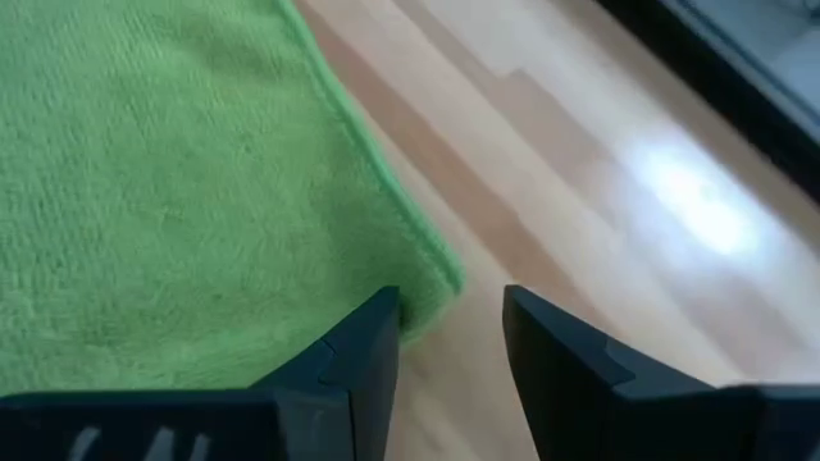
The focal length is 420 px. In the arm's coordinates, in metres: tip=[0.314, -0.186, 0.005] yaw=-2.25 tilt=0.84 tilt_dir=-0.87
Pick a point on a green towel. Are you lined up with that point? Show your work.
Green towel: pixel (212, 219)
Going straight down, the gripper lands at: (443, 312)
Gap right in the image ≈ -0.065 m
Gap up in the image ≈ 0.021 m
Image right, in the arm's axes = (cos(yaw), sin(yaw)) = (cos(-2.25), sin(-2.25)) = (-0.628, -0.778)
Image up, in the arm's axes = (-sin(yaw), cos(yaw)) = (0.778, -0.628)
Move = gap right · image right + gap up · image up = -0.065 · (-0.628, -0.778) + 0.021 · (0.778, -0.628) = (0.057, 0.037) m
New position = tip + move = (0.314, -0.186) + (0.057, 0.037) = (0.371, -0.149) m
Length of the move = √(0.057² + 0.037²) = 0.068 m
Lined up (within 0.02 m)? 0.068 ≥ 0.02, so no
